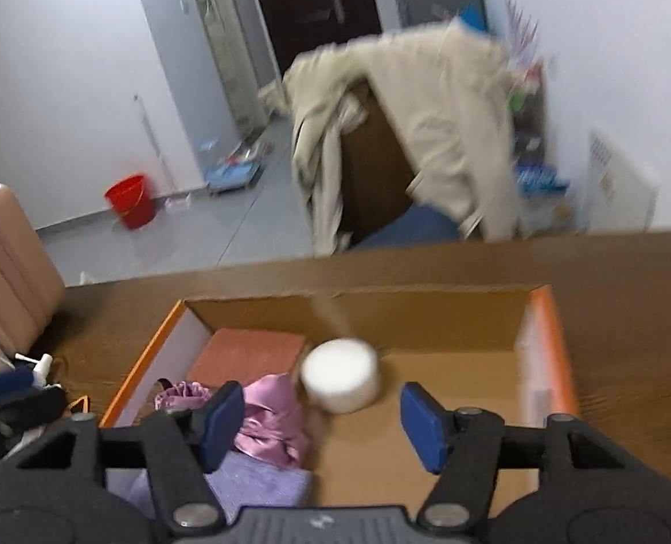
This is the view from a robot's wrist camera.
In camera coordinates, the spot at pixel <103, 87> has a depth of 234cm.
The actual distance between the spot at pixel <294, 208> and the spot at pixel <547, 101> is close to 146cm.
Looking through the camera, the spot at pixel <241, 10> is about 351cm away.
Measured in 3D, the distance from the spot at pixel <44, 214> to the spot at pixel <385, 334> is 368cm.
